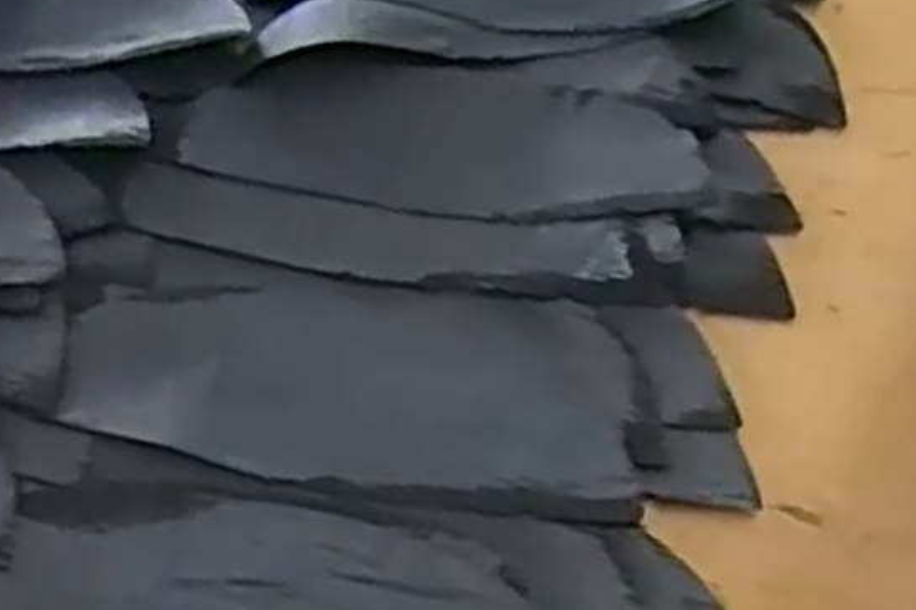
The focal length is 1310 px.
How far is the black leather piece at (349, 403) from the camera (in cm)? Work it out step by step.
Opposite edges: (62, 362), (633, 415)
Physical size ~ 12.8 cm
Size in pixels = sqrt((633 - 62)**2 + (415 - 362)**2) = 573 px
Depth = focal length * physical size / size in pixels = 1310 * 12.8 / 573 = 29.3 cm
